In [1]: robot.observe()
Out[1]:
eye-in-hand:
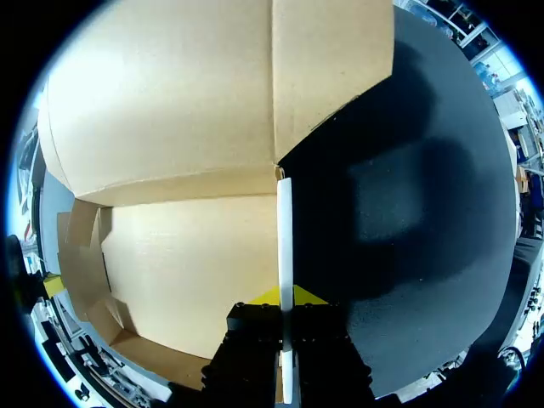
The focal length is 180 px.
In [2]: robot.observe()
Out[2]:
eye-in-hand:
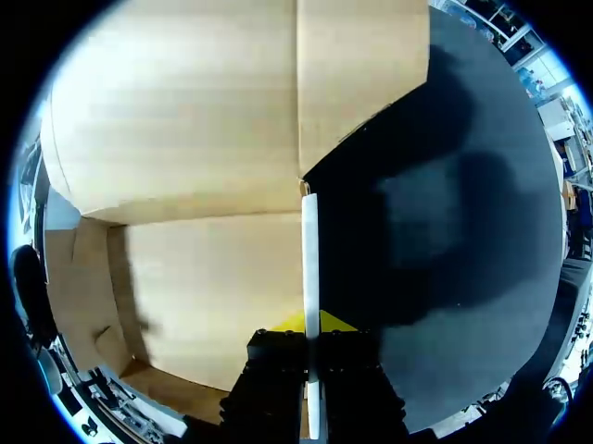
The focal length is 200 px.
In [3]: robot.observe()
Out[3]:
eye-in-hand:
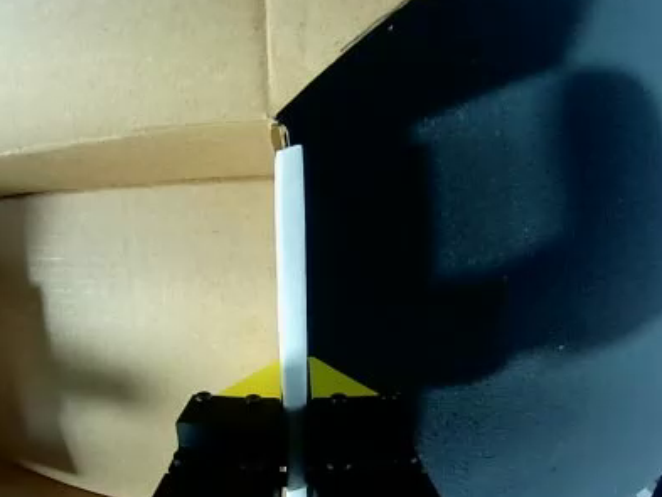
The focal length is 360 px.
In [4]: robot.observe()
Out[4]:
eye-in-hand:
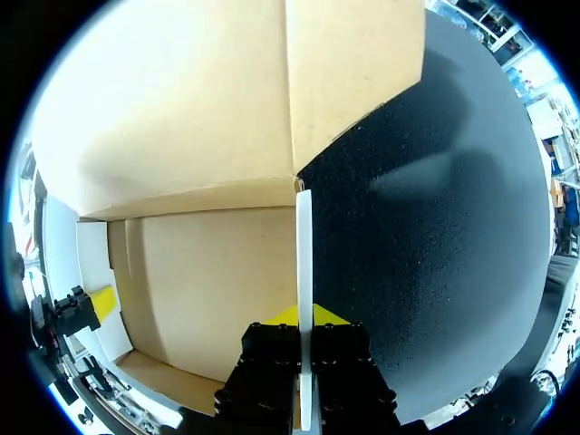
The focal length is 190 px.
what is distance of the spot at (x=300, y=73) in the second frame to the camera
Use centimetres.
10.9 cm.
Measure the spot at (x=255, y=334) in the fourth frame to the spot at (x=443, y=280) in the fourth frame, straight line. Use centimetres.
12.9 cm.
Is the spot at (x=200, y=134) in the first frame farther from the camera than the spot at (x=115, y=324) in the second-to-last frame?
No.
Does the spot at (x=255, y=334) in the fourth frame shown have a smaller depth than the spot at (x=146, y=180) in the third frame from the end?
Yes.
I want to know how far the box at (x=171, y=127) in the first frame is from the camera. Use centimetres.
10.4 cm.
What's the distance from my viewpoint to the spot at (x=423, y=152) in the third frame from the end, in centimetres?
10.6 cm.
